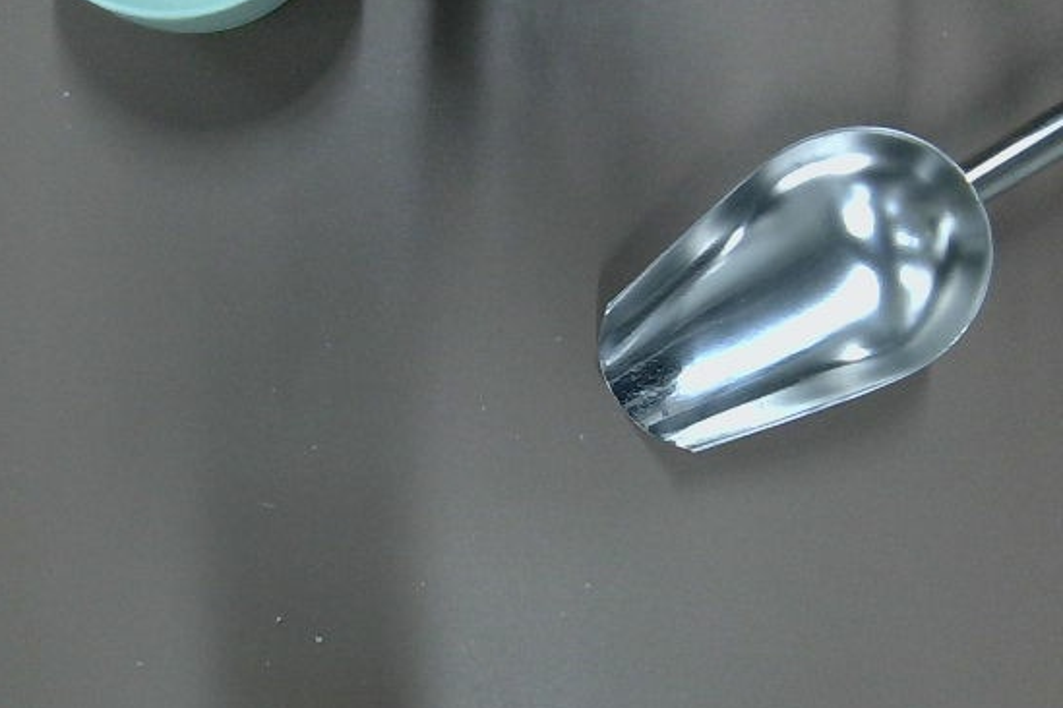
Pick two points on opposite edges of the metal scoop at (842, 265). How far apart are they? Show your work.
Real size ≈ 9.9 cm
Edge pixels: (794, 146), (891, 382)
Size in the image = √((891 - 794)² + (382 - 146)²) = 255 px
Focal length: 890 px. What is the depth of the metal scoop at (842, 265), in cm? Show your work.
Depth = focal length · real size / size in the image = 890 · 9.9 / 255 = 34.6 cm
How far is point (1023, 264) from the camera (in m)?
0.374
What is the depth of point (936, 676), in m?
0.378
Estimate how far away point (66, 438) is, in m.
0.396
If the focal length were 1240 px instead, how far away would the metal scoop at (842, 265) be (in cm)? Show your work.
Depth = focal length · real size / size in the image = 1240 · 9.9 / 255 = 48.1 cm
